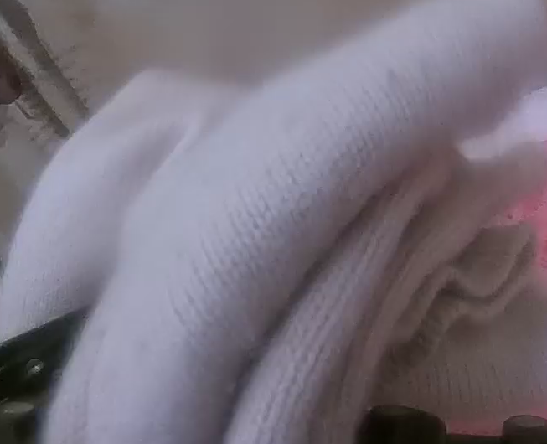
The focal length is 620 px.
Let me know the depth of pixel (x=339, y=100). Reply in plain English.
The distance between the lens and pixel (x=339, y=100) is 9.1 cm.
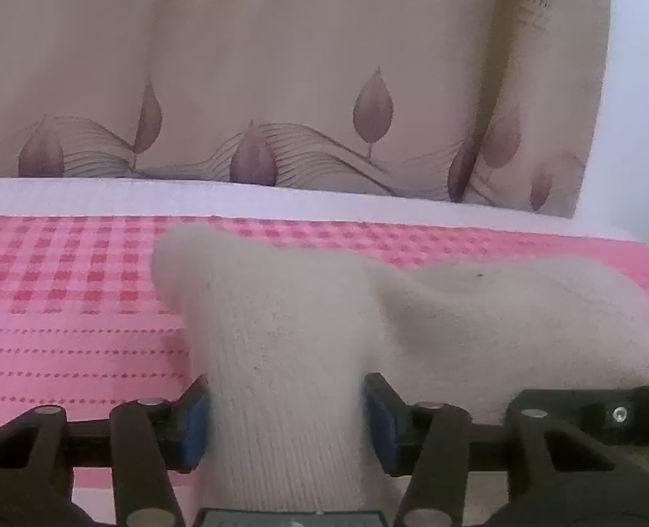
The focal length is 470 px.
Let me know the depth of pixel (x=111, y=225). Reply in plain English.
The distance between the lens and pixel (x=111, y=225) is 38.1 cm.
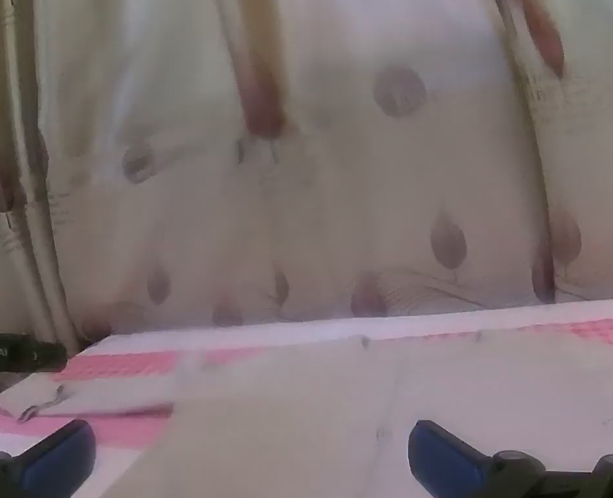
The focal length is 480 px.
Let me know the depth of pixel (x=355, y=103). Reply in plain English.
The distance between the lens and pixel (x=355, y=103) is 70.0 cm.
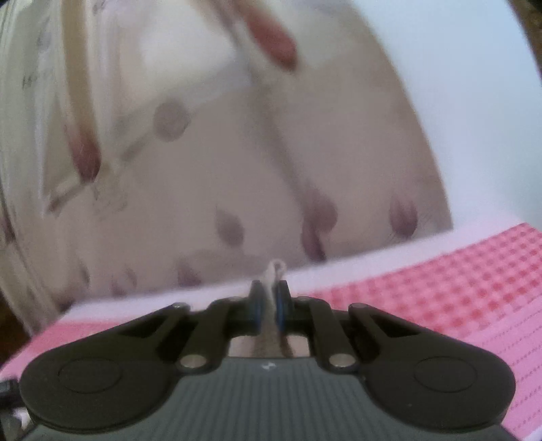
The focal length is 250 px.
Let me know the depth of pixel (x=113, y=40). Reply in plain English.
The distance between the lens and pixel (x=113, y=40) is 36.1 cm.
